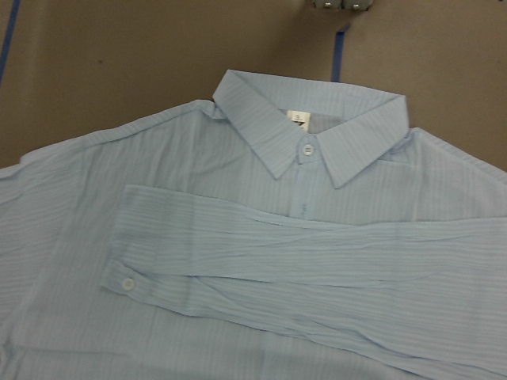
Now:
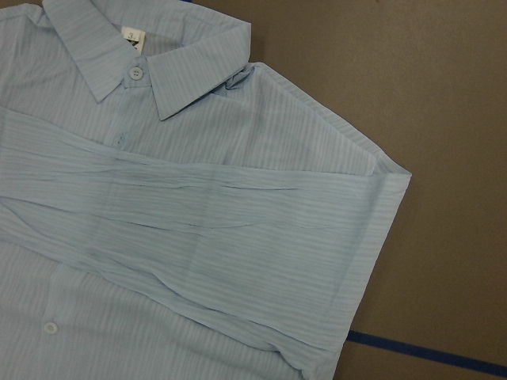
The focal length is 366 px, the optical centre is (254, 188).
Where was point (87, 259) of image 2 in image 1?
[292, 324]
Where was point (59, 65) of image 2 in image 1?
[235, 150]
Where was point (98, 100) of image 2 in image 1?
[276, 178]
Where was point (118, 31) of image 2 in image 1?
[285, 115]
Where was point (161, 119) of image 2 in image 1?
[336, 187]
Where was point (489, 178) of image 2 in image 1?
out of view
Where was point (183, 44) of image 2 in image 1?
[345, 120]
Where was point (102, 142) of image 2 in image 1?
[287, 215]
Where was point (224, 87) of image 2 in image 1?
[389, 152]
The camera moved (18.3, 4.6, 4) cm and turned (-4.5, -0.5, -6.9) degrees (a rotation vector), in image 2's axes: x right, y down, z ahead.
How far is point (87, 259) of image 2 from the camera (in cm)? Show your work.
In image 1: (292, 324)
Lens distortion: small
With the camera's turn undone = (292, 324) rotated by (4.5, 0.5, 6.9) degrees = (280, 296)
Parallax in x = 280 - 87 = 193 px
Pixels from centre = 280 - 254 = 26 px
Depth = (focal length * move right - pixels from centre * move ahead) / parallax = (366 * 18.3 - 26 * 4) / 193 = (6697.8 - 104) / 193 = 6593.8 / 193 = 34.2 cm
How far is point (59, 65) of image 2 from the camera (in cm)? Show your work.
In image 1: (235, 150)
Lens distortion: small
With the camera's turn undone = (235, 150) rotated by (4.5, 0.5, 6.9) degrees = (244, 119)
Parallax in x = 244 - 59 = 185 px
Pixels from centre = 244 - 254 = -10 px
Depth = (focal length * move right - pixels from centre * move ahead) / parallax = (366 * 18.3 - (-10) * 4) / 185 = (6697.8 - (-40)) / 185 = 6737.8 / 185 = 36.4 cm
